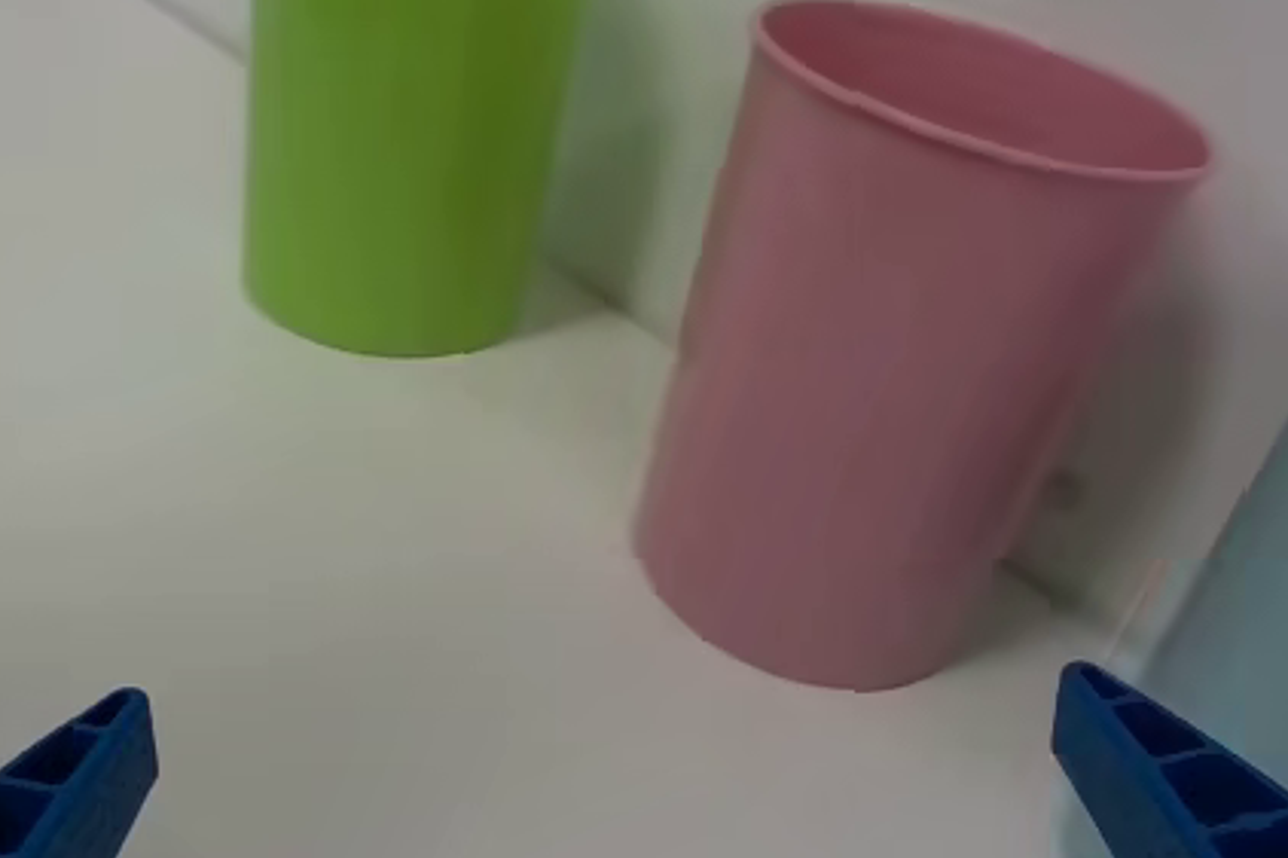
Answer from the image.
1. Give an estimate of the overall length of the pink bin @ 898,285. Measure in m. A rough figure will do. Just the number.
0.27
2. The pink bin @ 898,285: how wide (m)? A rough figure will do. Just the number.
0.14
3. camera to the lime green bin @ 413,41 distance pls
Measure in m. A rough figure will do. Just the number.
0.51
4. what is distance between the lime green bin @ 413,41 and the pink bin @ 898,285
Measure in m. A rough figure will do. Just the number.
0.25
